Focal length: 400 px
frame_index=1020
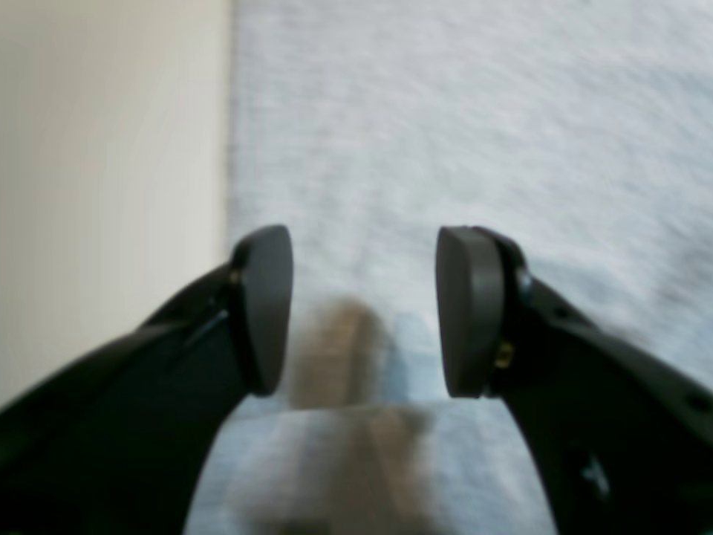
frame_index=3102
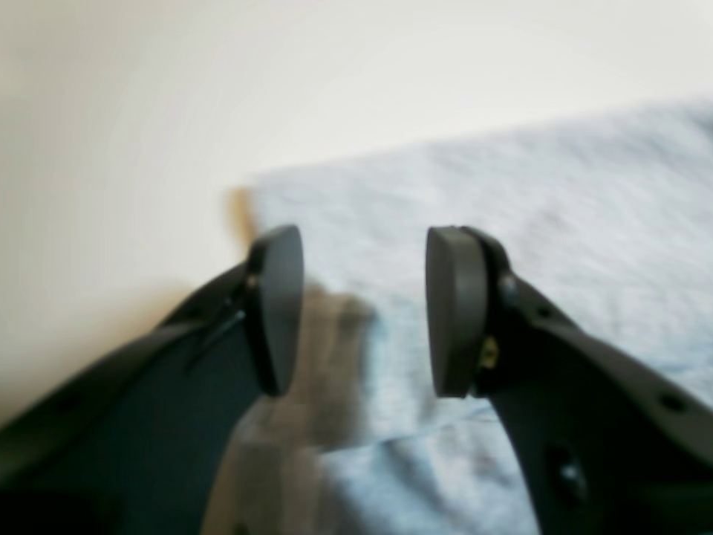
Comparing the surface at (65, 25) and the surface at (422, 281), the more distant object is the surface at (65, 25).
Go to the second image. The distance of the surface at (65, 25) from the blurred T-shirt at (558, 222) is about 269 millimeters.
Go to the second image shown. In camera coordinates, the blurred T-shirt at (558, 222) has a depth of 160 millimeters.
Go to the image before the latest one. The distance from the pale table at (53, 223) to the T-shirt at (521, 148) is 221 millimeters.
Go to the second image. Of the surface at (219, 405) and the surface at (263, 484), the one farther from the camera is the surface at (263, 484).
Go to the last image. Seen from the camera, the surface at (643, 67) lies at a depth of 166 millimeters.
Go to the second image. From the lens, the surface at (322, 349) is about 163 millimeters away.
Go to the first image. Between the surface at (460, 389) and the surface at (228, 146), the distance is 159 millimeters.
